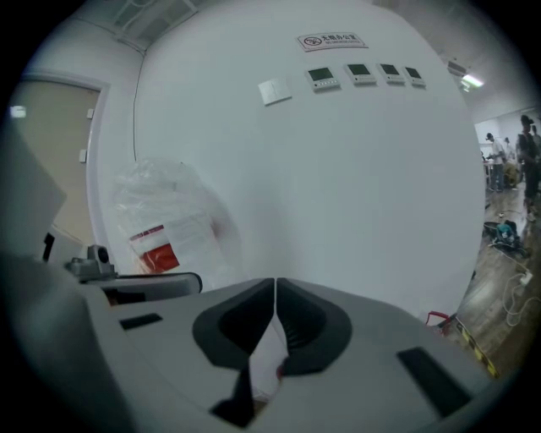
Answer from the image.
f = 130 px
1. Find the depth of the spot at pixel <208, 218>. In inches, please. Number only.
14
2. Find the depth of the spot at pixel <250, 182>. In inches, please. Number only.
15
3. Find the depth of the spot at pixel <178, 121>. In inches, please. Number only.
15
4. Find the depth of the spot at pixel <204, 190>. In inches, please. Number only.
16
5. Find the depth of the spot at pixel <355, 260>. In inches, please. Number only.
14
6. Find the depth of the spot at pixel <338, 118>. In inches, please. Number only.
11
